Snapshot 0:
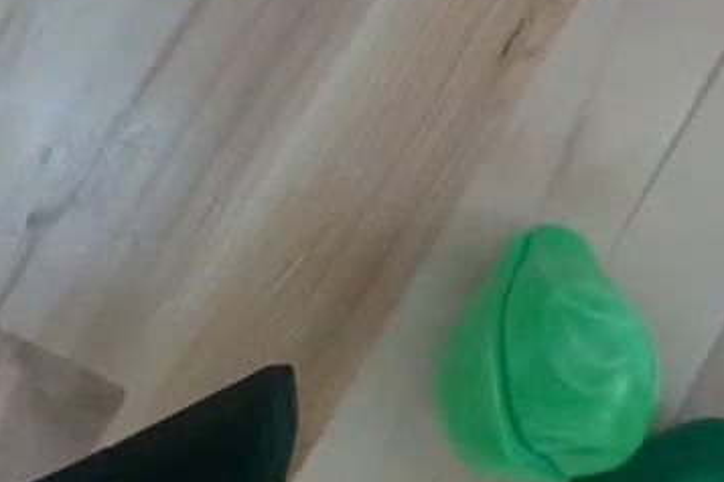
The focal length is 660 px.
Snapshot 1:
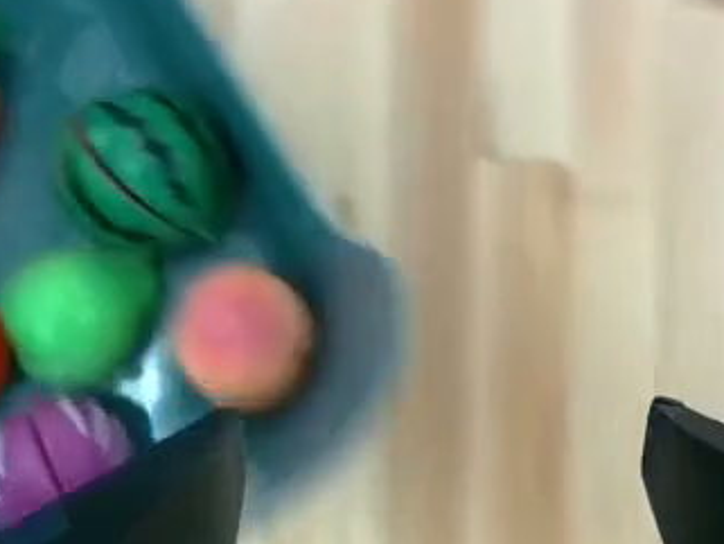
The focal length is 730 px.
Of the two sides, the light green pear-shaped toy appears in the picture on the left.
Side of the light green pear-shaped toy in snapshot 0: right.
